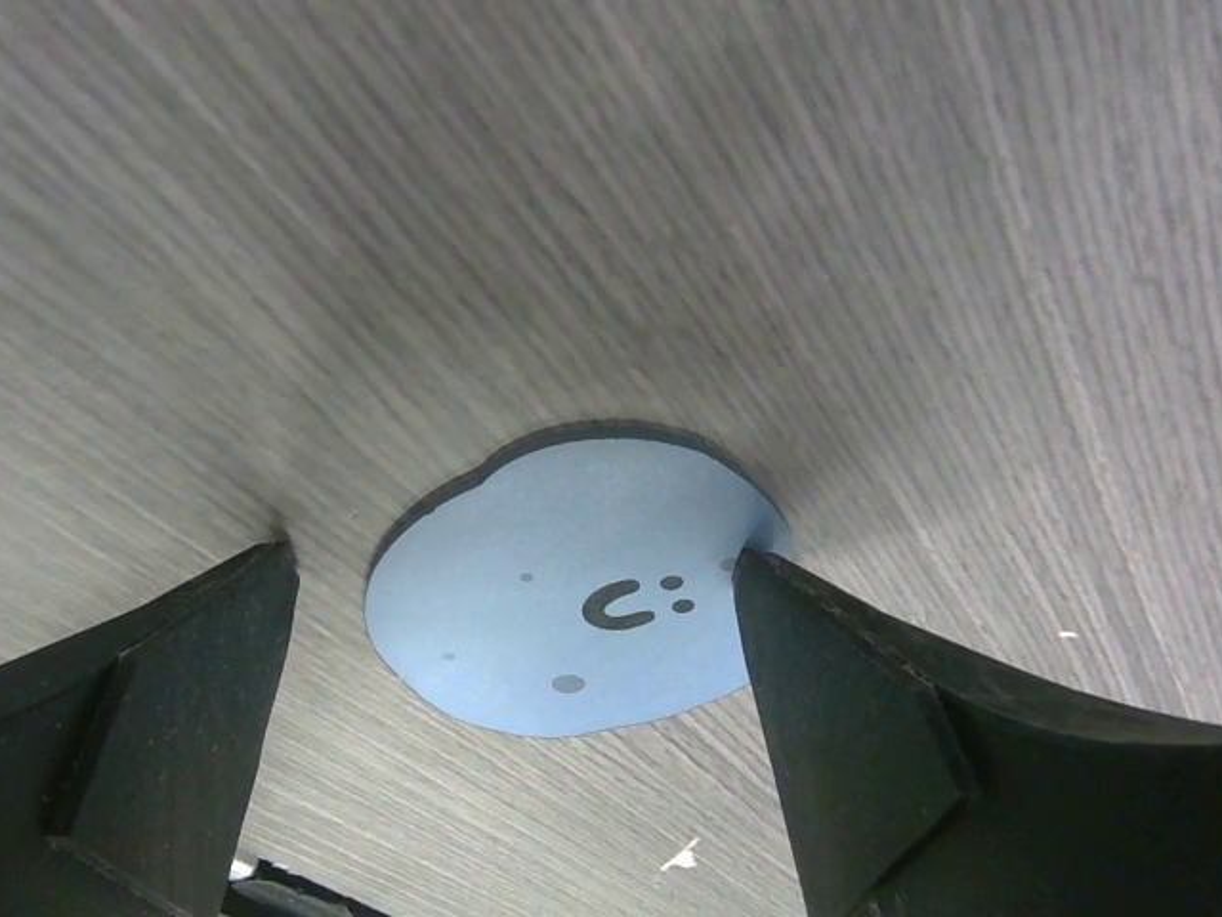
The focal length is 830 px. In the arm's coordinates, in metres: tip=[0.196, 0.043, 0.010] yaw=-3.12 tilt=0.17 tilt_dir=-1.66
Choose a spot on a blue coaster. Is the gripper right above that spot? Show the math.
Blue coaster: pixel (579, 606)
Where the gripper would land: (511, 561)
Error right in the picture ≈ 0.013 m
Error up in the picture ≈ -0.010 m
Picture right, in the arm's axes = (cos(yaw), sin(yaw)) = (cos(-3.12), sin(-3.12)) = (-1.000, -0.022)
Picture up, in the arm's axes = (-sin(yaw), cos(yaw)) = (0.022, -1.000)
Move = error right × picture right + error up × picture up = 0.013 × (-1.000, -0.022) + (-0.010) × (0.022, -1.000) = (-0.013, 0.010) m
Target = tip + move = (0.196, 0.043) + (-0.013, 0.010) = (0.183, 0.053) m
Length of the move = √((-0.013)² + 0.010²) = 0.016 m
Lined up (within 0.02 m)? 0.016 < 0.02, so yes
